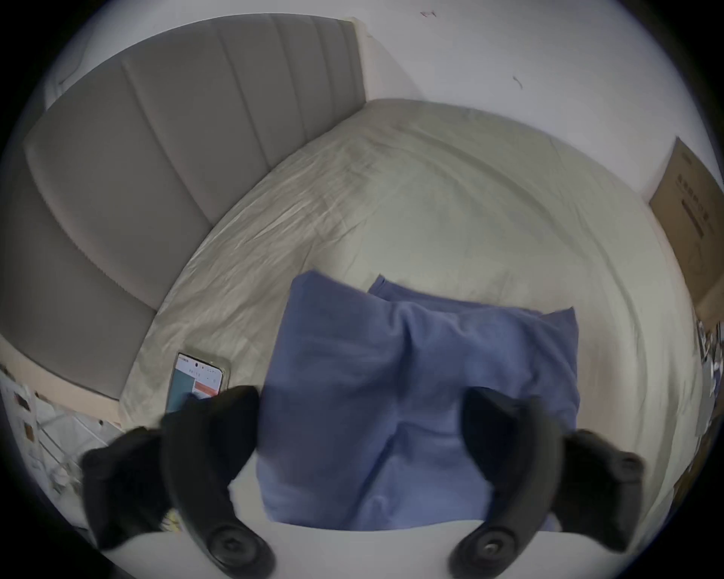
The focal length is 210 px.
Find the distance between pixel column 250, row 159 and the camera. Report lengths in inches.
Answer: 11.8 inches.
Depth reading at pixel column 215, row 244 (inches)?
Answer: 10.0 inches.
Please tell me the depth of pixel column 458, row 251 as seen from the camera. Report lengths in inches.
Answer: 8.0 inches.
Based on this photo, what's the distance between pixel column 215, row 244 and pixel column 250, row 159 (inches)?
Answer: 6.9 inches.
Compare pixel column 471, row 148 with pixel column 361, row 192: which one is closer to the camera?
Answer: Pixel column 361, row 192.
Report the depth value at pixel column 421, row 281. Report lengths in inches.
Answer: 7.6 inches.
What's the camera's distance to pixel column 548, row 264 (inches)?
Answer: 7.3 inches.
